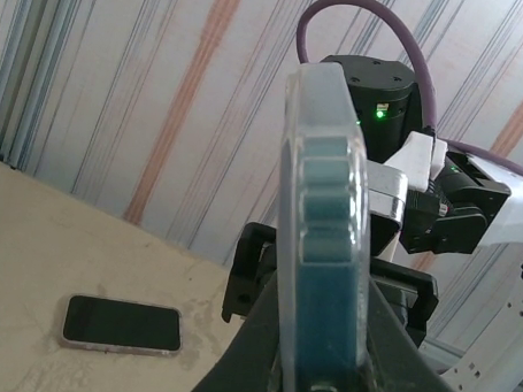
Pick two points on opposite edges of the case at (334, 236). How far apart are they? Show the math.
Actual span ≈ 1.4 cm
Edge pixels: (277, 238), (369, 235)
Span in the image = sqrt((369 - 277)^2 + (238 - 235)^2) = 92 px
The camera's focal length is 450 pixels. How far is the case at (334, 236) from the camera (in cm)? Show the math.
Distance from the camera = focal length * actual span / span in the image = 450 * 1.4 / 92 = 6.8 cm
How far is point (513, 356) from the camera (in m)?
0.491
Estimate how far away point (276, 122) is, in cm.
77.6
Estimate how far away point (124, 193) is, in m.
0.824
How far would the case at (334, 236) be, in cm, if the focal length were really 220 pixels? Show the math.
Distance from the camera = focal length * actual span / span in the image = 220 * 1.4 / 92 = 3.3 cm
